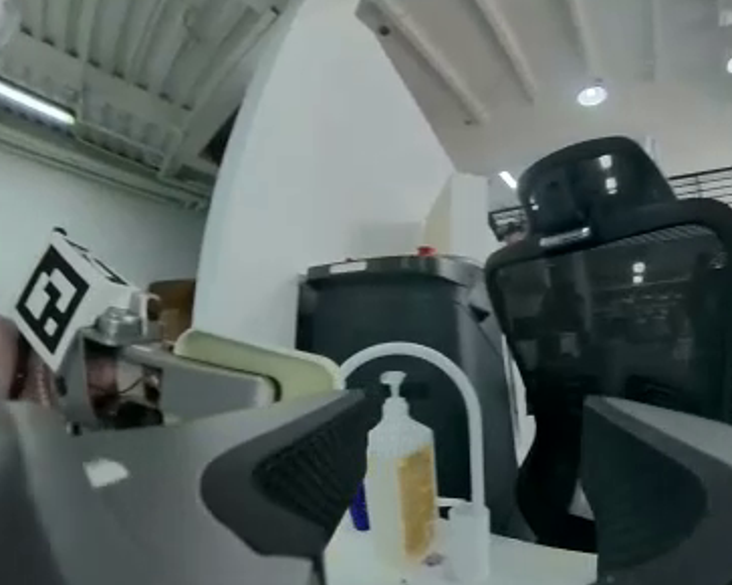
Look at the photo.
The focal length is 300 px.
Q: At what distance from the camera does the spot at (384, 168) appear?
a: 2.6 ft b: 4.6 ft c: 1.5 ft d: 8.2 ft
A: d
Q: What depth would a depth sensor at the camera report for the spot at (662, 53)?
a: 7.9 ft b: 4.0 ft c: 2.0 ft
A: a
Q: Give me the depth of the spot at (335, 232).
a: 28.8 ft b: 6.9 ft c: 11.1 ft d: 17.9 ft
A: b
